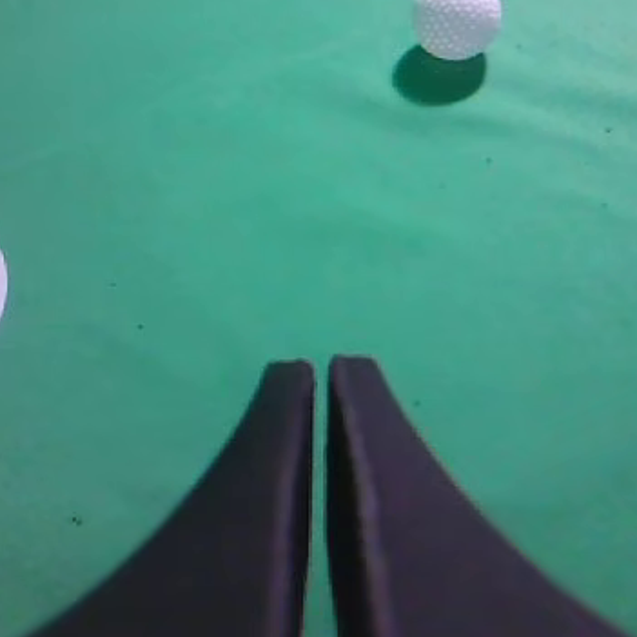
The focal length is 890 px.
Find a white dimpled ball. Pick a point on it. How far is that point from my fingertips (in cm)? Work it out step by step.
Where the fingertips would meet: pixel (325, 428), depth ≈ 12.0 cm
White dimpled ball: pixel (456, 4), depth ≈ 38.3 cm
Ahead = object depth − fingertip depth = 38.3 − 12.0 = 26.3 cm
Right of the fingertips ≈ 6.1 cm
Down from the fingertips ≈ -11.3 cm
Straight-line distance = √(ahead² + right² + down²) = √(26.3² + 6.1² + (-11.3)²) = 29.3 cm
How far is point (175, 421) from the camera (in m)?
0.31
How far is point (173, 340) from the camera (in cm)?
33.0
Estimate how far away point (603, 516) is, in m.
0.28
